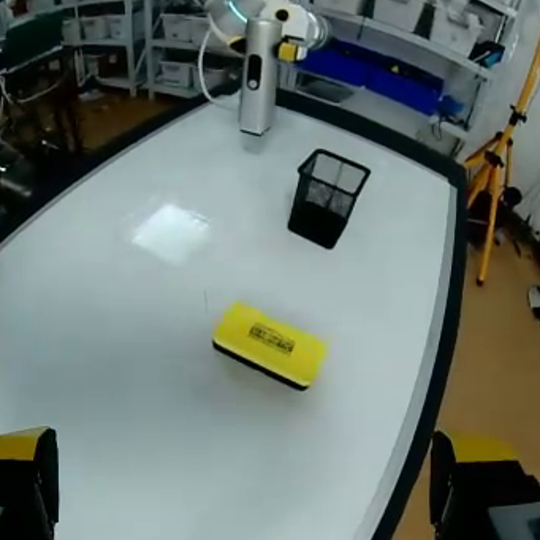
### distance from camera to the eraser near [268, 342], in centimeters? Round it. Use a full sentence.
The estimated depth of the eraser near [268, 342] from the camera is 32 cm.

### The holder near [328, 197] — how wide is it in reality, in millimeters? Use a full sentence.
The true width of the holder near [328, 197] is 74 mm.

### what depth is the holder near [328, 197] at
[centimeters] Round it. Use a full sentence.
From the viewpoint of this photo, the holder near [328, 197] is 38 cm away.

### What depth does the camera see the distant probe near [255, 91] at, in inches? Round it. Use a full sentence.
In this image, the depth of the distant probe near [255, 91] is roughly 17 in.

